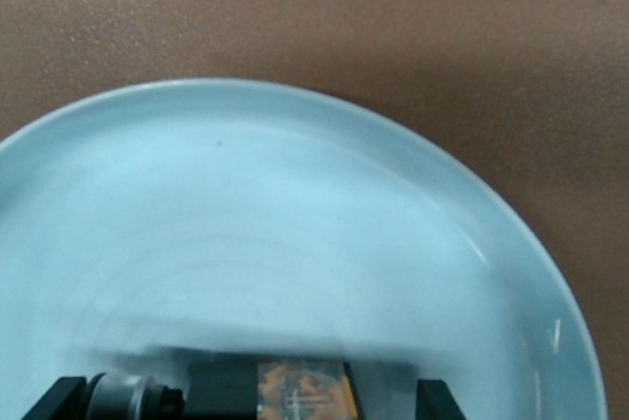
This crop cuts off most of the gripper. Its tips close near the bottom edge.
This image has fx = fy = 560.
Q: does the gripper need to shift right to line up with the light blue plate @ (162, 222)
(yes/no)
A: No
